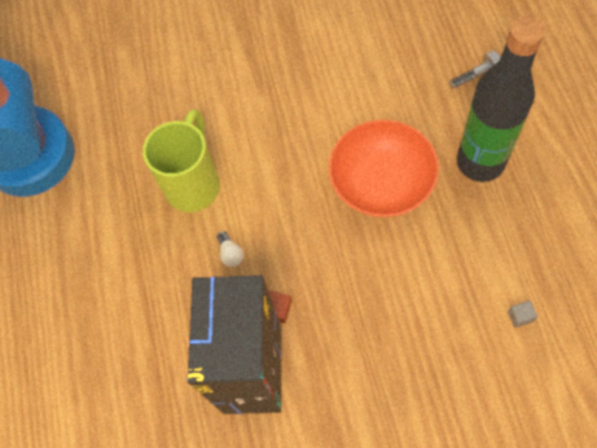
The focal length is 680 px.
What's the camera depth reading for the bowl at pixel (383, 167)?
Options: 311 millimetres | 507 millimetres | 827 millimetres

827 millimetres

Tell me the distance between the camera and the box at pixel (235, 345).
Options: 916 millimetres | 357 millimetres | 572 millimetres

572 millimetres

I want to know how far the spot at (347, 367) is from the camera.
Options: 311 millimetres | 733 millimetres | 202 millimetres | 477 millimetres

733 millimetres

